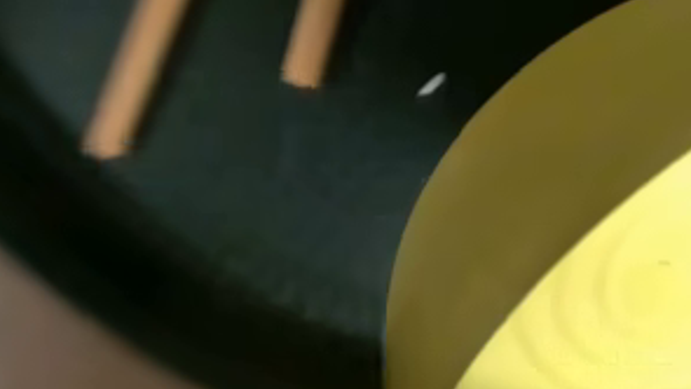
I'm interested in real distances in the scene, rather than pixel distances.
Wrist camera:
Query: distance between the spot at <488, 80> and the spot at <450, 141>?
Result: 1.6 centimetres.
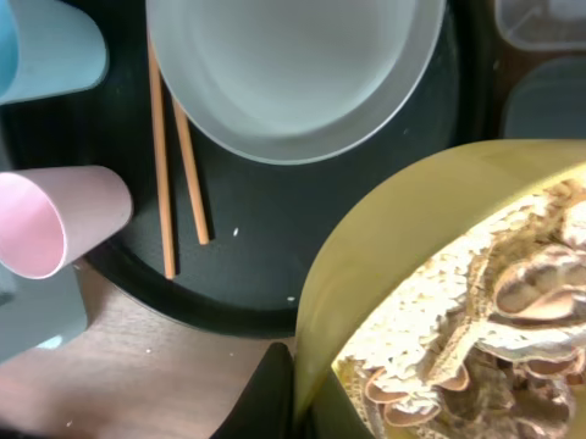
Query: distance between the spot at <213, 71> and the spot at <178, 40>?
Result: 3.0 centimetres.
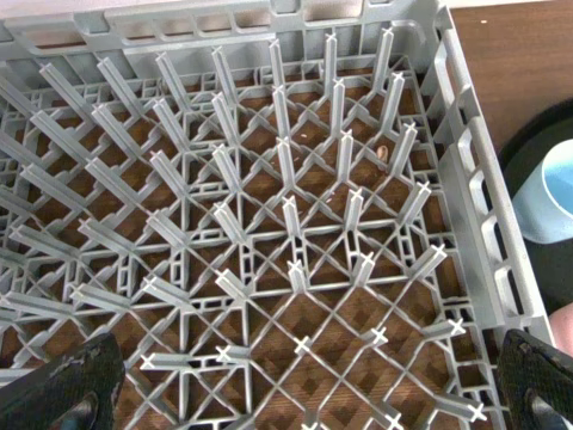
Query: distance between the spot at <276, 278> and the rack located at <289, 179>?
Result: 9.6 centimetres.
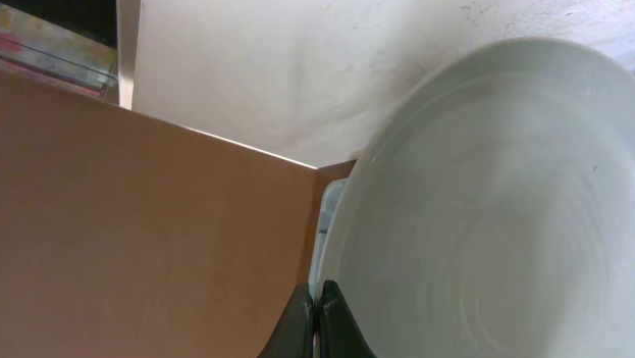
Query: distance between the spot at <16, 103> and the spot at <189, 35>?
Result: 32.3 centimetres.
